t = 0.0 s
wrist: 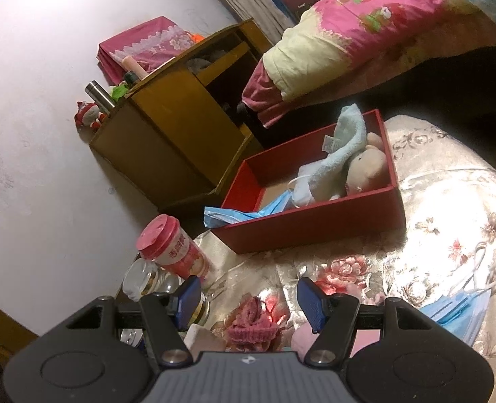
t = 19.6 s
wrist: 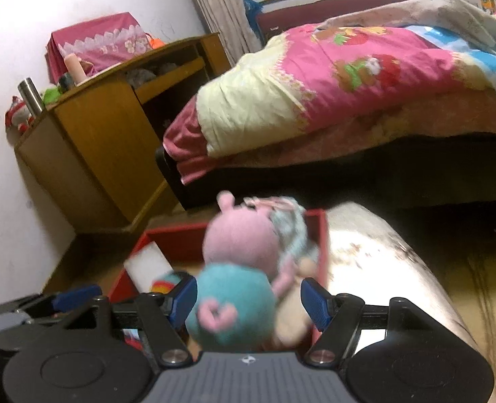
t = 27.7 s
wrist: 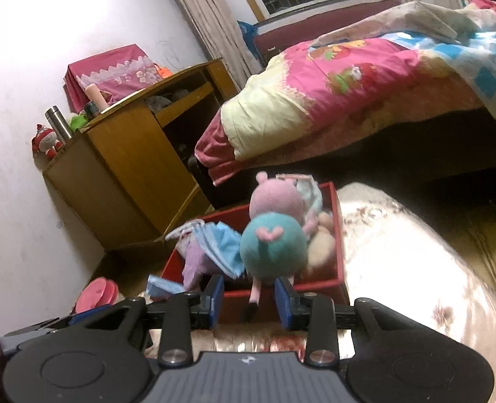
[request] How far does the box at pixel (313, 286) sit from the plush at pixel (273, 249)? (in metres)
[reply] 0.058 m
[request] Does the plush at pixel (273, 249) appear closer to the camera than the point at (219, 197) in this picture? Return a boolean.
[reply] true
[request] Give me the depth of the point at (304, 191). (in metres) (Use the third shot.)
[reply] 0.343 m
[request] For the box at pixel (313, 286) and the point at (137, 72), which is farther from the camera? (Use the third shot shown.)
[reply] the point at (137, 72)
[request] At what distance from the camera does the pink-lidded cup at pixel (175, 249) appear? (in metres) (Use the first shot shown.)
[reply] 0.353 m
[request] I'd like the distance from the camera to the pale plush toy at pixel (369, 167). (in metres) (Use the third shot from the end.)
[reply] 0.275 m
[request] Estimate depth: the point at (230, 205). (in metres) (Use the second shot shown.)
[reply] 0.241 m
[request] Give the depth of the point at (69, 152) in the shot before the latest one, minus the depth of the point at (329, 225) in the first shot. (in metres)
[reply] 0.320 m
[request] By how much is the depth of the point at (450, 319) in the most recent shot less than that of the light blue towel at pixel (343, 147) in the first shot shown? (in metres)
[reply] 0.142 m
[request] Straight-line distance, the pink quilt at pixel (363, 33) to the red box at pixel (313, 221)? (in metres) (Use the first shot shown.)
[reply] 0.383 m
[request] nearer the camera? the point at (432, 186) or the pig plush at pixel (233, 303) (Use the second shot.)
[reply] the pig plush at pixel (233, 303)
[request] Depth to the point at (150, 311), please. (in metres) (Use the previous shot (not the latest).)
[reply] 0.076 m
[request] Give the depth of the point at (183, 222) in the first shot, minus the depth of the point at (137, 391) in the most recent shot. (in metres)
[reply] 1.201 m
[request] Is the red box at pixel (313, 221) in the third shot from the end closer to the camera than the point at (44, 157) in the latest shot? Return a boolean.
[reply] true
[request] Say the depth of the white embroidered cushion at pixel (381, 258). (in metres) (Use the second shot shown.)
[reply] 0.272 m
